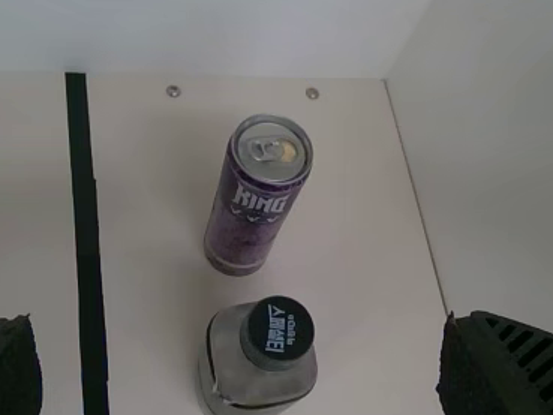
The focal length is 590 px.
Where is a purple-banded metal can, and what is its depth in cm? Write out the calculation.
Location: (267, 167)
Edge pixels: (220, 178), (289, 212)
Size in pixels = √((289 − 220)² + (212 − 178)²) = 77 px
Physical size ≈ 5.3 cm
Distance from the camera = focal length × physical size / size in pixels = 590 × 5.3 / 77 = 40.6 cm
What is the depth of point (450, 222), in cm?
53.7
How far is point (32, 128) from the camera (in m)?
0.515
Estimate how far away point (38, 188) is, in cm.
49.6
